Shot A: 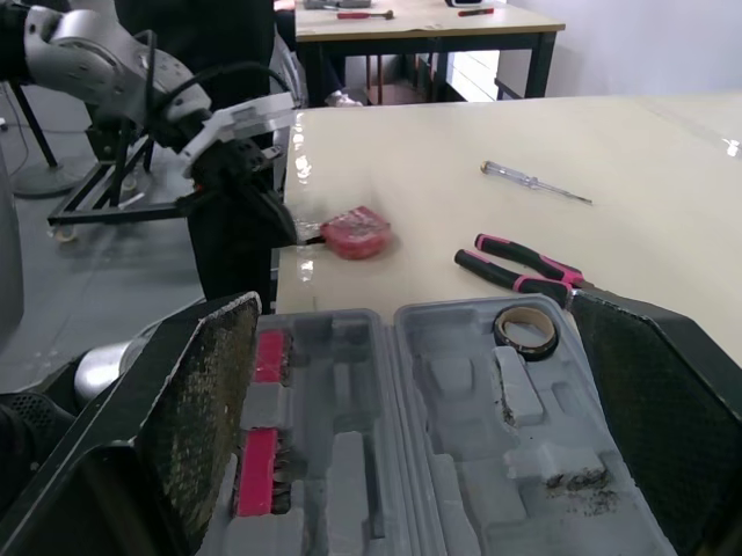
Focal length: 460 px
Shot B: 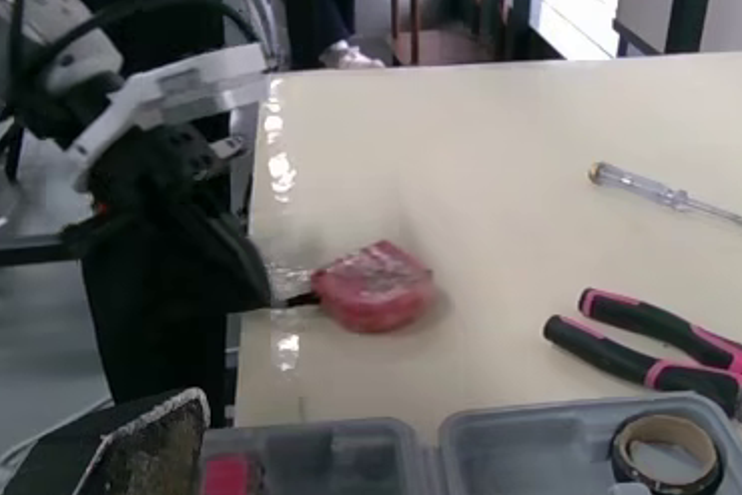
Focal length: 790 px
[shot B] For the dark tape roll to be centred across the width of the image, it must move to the left.
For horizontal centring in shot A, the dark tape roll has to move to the left.
